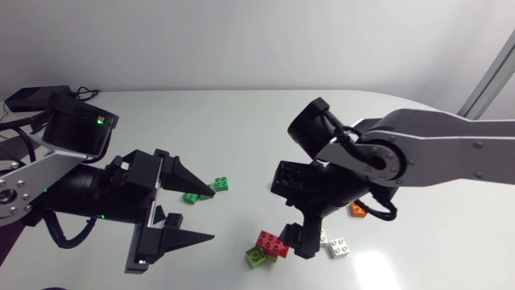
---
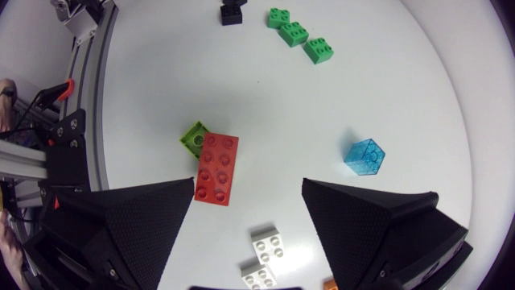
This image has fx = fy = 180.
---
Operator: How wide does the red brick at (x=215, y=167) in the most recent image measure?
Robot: 32 millimeters
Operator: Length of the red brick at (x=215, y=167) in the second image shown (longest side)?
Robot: 62 millimeters
